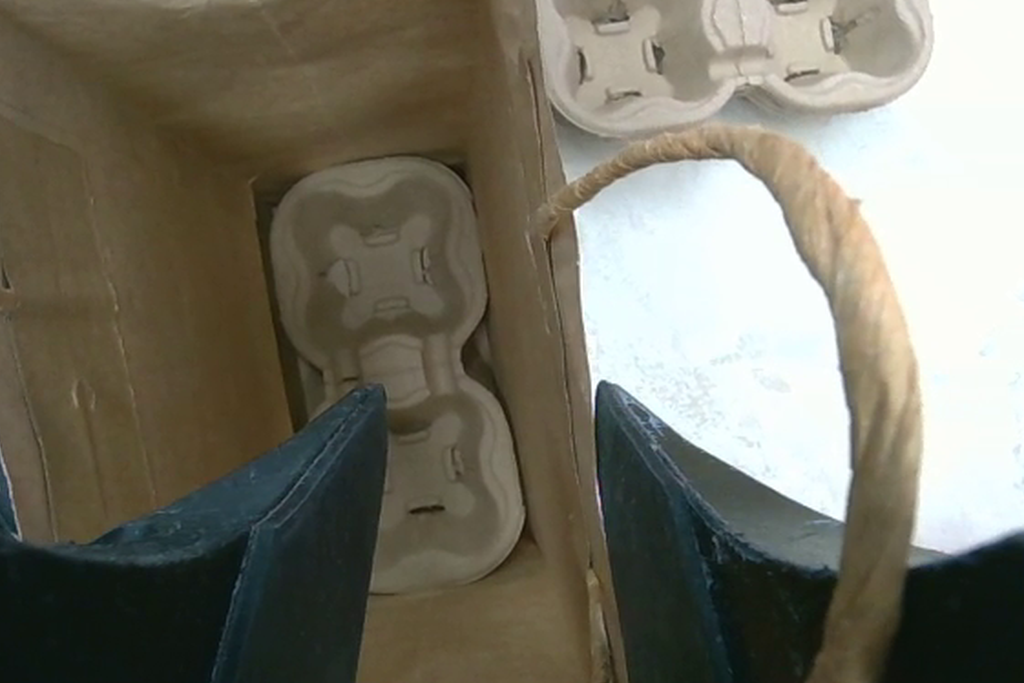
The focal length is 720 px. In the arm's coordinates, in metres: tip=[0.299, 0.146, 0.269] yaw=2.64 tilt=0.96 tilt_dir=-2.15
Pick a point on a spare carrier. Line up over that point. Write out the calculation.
Spare carrier: at (734, 21)
Spot straight below the gripper: (444, 381)
Gap right in the picture ≈ 0.147 m
Gap up in the picture ≈ 0.185 m
Picture right, in the arm's axes = (cos(yaw), sin(yaw)) = (cos(2.64), sin(2.64)) = (-0.877, 0.481)
Picture up, in the arm's axes = (-sin(yaw), cos(yaw)) = (-0.481, -0.877)
Move = gap right × picture right + gap up × picture up = 0.147 × (-0.877, 0.481) + 0.185 × (-0.481, -0.877) = (-0.218, -0.092) m
Goal = tip + move = (0.299, 0.146) + (-0.218, -0.092) = (0.081, 0.054) m
Distance to move = √((-0.218)² + (-0.092)²) = 0.237 m
Lined up already (within 0.02 m)? 0.237 ≥ 0.02, so no
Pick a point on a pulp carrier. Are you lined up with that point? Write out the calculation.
Pulp carrier: at (391, 357)
Spot straight below the gripper: (444, 381)
Gap right in the picture ≈ -0.028 m
Gap up in the picture ≈ 0.012 m
Picture right, in the arm's axes = (cos(yaw), sin(yaw)) = (cos(2.64), sin(2.64)) = (-0.877, 0.481)
Picture up, in the arm's axes = (-sin(yaw), cos(yaw)) = (-0.481, -0.877)
Move = gap right × picture right + gap up × picture up = -0.028 × (-0.877, 0.481) + 0.012 × (-0.481, -0.877) = (0.019, -0.024) m
Goal = tip + move = (0.299, 0.146) + (0.019, -0.024) = (0.318, 0.122) m
Distance to move = √(0.019² + (-0.024)²) = 0.031 m
Lined up (within 0.02 m)? 0.031 ≥ 0.02, so no
